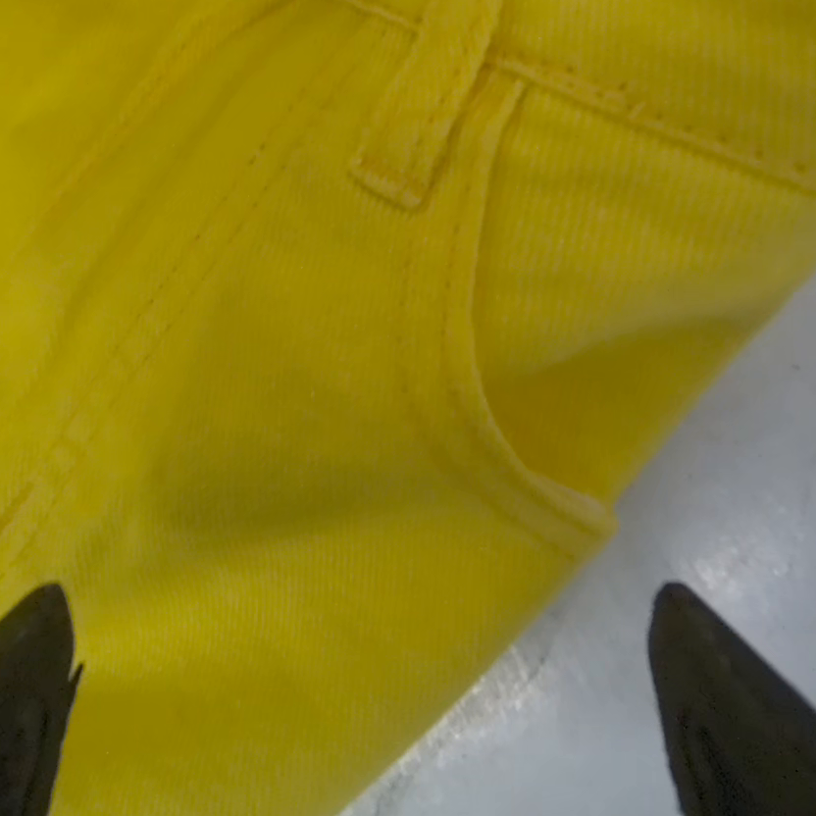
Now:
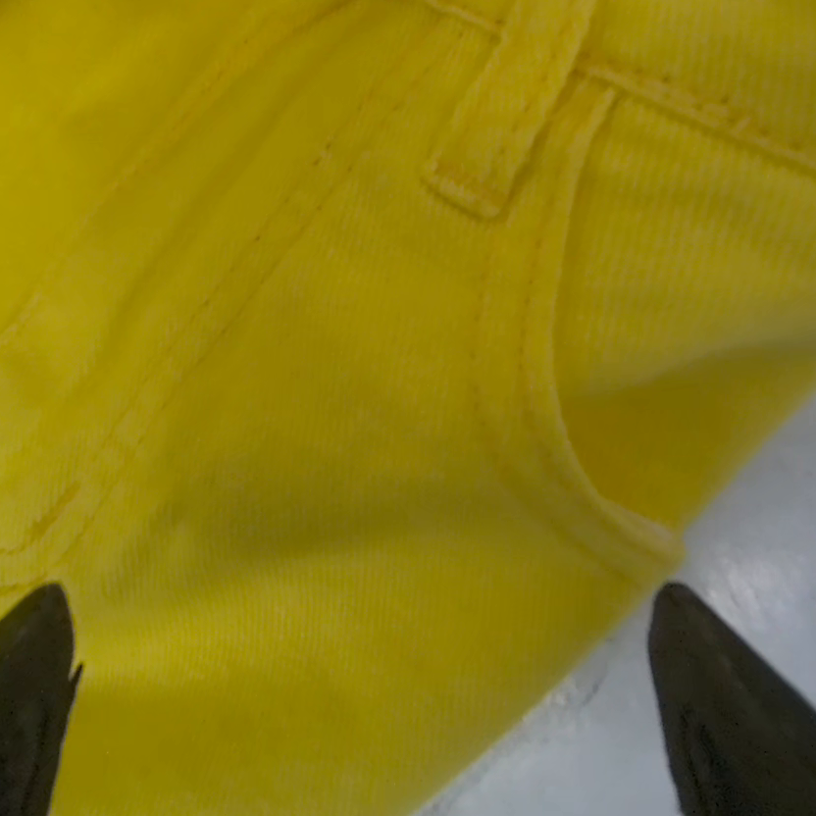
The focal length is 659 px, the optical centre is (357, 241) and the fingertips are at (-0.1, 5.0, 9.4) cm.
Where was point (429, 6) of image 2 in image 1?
[354, 7]
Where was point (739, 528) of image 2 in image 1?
[672, 498]
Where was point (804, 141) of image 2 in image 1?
[695, 123]
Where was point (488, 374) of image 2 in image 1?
[414, 356]
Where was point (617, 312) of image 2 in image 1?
[531, 292]
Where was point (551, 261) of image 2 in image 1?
[468, 245]
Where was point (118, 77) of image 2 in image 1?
[62, 86]
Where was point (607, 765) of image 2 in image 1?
[556, 735]
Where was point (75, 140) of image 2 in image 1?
[21, 149]
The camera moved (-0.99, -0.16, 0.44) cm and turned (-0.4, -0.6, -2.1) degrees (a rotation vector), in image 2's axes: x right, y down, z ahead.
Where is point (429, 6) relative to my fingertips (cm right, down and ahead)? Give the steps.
Match in image 1: (354, 7)
Lens distortion: small
Corrected for the turn = (354, 7) rotated by (0.4, 0.6, 2.1) degrees = (370, 2)
Disparity in x = 370 - 429 = -59 px
Pixels from centre = 370 - 357 = 13 px
Depth = (focal length * move right - pixels from centre * move ahead) / disparity = (659 * (-0.99) - 13 * 0.44) / (-59) = (-652.41 - 5.72) / (-59) = -658.13 / (-59) = 11.2 cm
Right of the camera ≈ 1.2 cm
Down from the camera ≈ -3.8 cm
From the fingertips = (right, down, depth) - fingertips = (1.2, -3.8, 11.2) - (-0.1, 5.0, 9.4) = (1.3, -8.8, 1.8) cm
Between the fingers? no
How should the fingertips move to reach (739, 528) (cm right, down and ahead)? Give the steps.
Match in image 1: (672, 498)
Lens distortion: small
Corrected for the turn = (672, 498) rotated by (0.4, 0.6, 2.1) degrees = (670, 505)
Disparity in x = 670 - 739 = -69 px
Pixels from centre = 670 - 357 = 313 px
Depth = (focal length * move right - pixels from centre * move ahead) / disparity = (659 * (-0.99) - 313 * 0.44) / (-69) = (-652.41 - 137.72) / (-69) = -790.13 / (-69) = 11.5 cm
Right of the camera ≈ 6.8 cm
Down from the camera ≈ 4.7 cm
From the fingertips = (right, down, depth) - fingertips = (6.8, 4.7, 11.5) - (-0.1, 5.0, 9.4) = (6.9, -0.3, 2.1) cm
Between the fingers? no
